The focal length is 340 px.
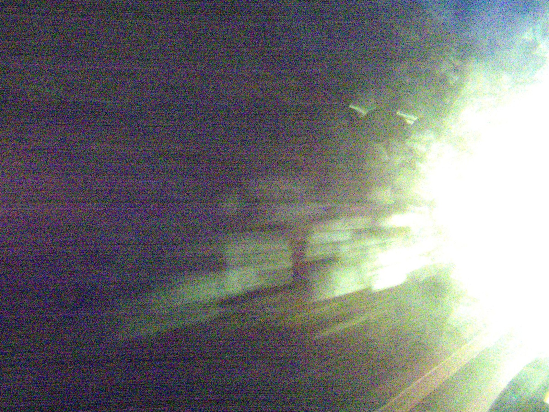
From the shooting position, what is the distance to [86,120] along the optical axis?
2931 millimetres

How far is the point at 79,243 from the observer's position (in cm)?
259

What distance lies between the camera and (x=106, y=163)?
2.90 m

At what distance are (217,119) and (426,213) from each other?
502 cm

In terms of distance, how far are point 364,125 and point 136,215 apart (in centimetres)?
466

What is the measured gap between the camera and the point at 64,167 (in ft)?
8.67

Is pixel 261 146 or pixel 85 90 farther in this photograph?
pixel 261 146

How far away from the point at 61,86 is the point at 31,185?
0.96 m

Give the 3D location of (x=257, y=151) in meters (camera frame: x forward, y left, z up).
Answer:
(4.18, 0.22, 0.65)

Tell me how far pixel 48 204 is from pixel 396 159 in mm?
6003

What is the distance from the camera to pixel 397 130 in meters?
7.11

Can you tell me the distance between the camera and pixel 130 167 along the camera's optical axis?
9.95ft

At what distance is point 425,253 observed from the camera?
676 cm

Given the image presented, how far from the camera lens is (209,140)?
3.67 m

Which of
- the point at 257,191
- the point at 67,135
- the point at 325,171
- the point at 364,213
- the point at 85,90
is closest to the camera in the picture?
the point at 67,135

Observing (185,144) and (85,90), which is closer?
(85,90)

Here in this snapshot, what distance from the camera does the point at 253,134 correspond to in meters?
4.17

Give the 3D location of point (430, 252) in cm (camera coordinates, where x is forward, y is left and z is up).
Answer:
(674, -299, -86)

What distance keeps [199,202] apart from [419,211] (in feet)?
16.3

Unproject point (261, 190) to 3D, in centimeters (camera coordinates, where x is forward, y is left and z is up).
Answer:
(405, 15, 18)

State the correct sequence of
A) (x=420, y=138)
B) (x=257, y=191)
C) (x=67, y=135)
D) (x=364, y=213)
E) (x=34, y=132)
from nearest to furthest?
(x=34, y=132) → (x=67, y=135) → (x=257, y=191) → (x=364, y=213) → (x=420, y=138)

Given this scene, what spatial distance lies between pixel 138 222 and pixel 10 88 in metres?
1.39
